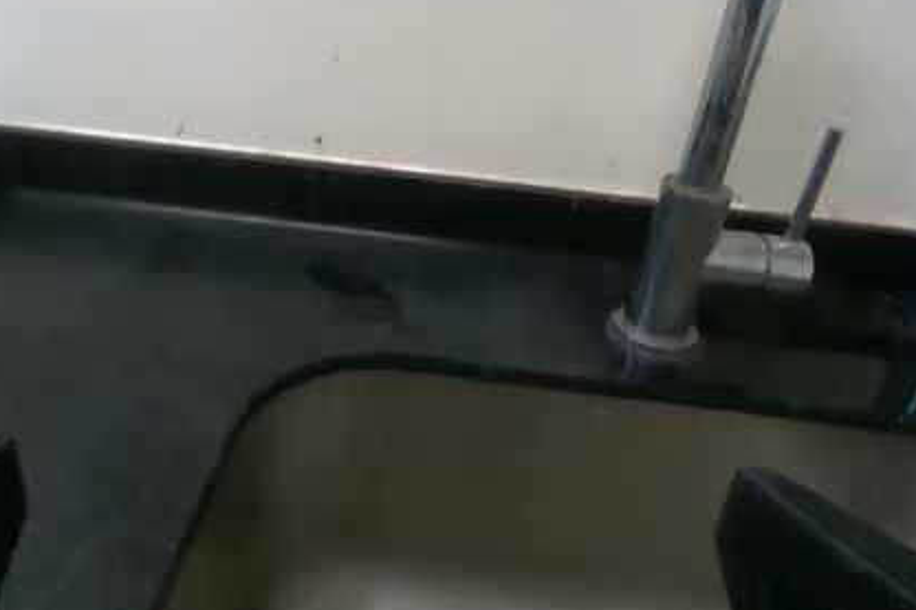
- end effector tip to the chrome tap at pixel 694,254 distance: 0.34 m
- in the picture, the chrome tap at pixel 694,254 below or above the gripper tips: above
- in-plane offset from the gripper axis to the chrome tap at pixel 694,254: right by 0.17 m and down by 0.12 m
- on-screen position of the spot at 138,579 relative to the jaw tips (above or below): below
